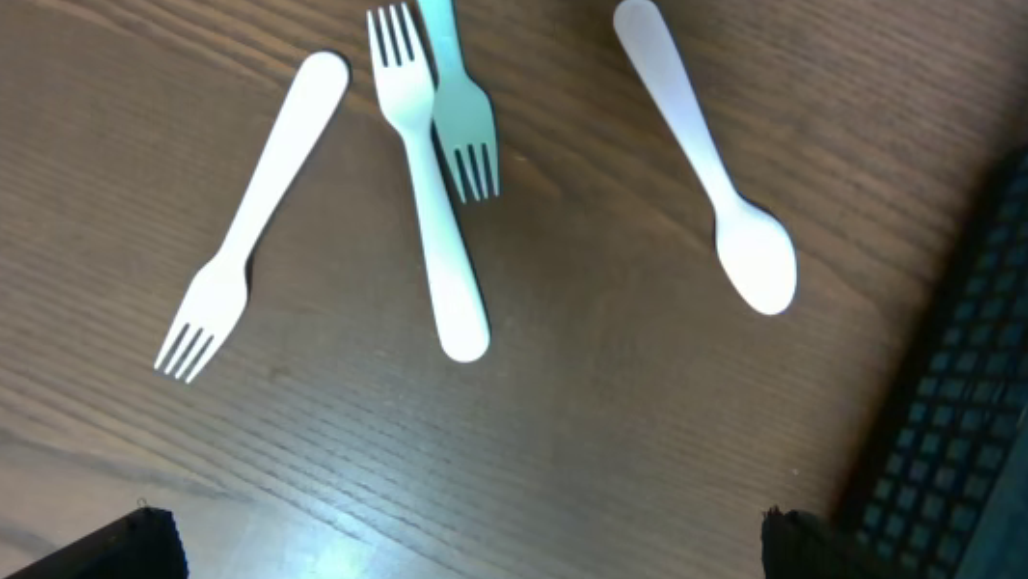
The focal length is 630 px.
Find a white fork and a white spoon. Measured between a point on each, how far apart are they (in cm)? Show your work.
White fork: at (211, 311), depth ≈ 28.4 cm
White spoon: at (755, 246), depth ≈ 28.6 cm
Gap across the image ≈ 25.0 cm
Depth gap = 28.6 − 28.4 = 0.2 cm
Distance = √(gap across the image² + depth gap²) = √(25.0² + 0.2²) = 25.0 cm
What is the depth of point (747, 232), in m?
0.286
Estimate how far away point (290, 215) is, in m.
0.287
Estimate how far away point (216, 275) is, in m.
0.284
